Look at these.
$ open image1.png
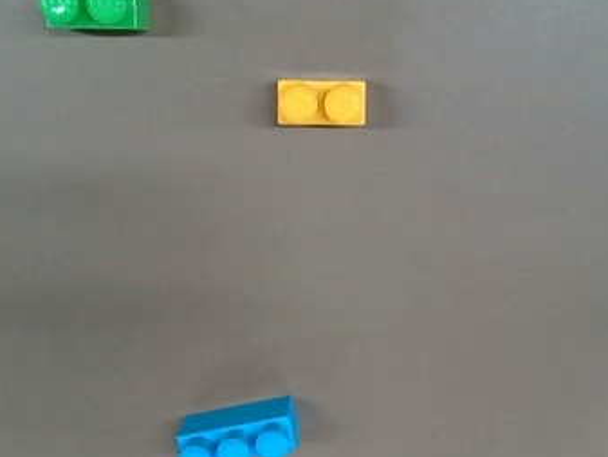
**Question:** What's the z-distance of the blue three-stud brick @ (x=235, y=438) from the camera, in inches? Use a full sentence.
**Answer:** The blue three-stud brick @ (x=235, y=438) is at a depth of 22.1 in.

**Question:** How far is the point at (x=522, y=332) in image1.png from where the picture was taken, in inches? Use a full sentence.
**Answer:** The distance between the lens and the point at (x=522, y=332) in image1.png is 22.7 in.

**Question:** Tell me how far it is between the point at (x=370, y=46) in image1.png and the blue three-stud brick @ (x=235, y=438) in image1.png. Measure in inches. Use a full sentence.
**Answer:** The distance from the point at (x=370, y=46) in image1.png to the blue three-stud brick @ (x=235, y=438) in image1.png is 12.8 in.

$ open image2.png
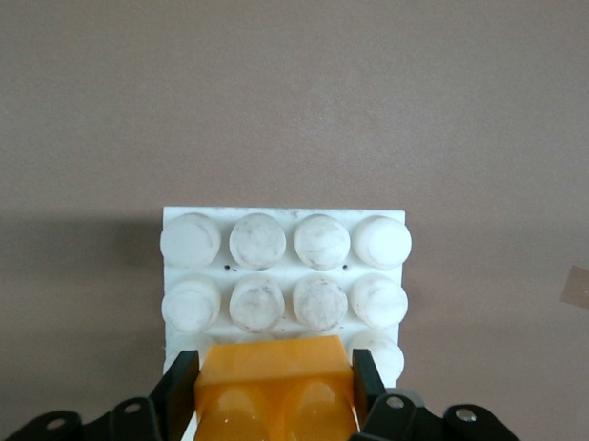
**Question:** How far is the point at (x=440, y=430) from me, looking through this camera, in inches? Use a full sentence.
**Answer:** The camera sees the point at (x=440, y=430) at a depth of 4.1 in.

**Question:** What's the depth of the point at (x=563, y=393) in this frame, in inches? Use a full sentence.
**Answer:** From the lens, the point at (x=563, y=393) is about 9.1 in away.

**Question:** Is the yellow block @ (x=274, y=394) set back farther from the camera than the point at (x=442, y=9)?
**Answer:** No

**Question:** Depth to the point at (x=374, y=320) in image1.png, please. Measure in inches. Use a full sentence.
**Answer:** The point at (x=374, y=320) in image1.png has a depth from the camera of 22.8 in.

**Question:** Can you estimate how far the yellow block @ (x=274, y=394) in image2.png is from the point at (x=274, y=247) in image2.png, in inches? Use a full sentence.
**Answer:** The yellow block @ (x=274, y=394) in image2.png lies at a distance from the point at (x=274, y=247) in image2.png of about 2.6 in.

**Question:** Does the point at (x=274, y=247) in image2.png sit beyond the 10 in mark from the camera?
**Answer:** No

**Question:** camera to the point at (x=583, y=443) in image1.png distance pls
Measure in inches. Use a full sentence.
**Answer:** The point at (x=583, y=443) in image1.png lies at roughly 23.5 in from the camera.

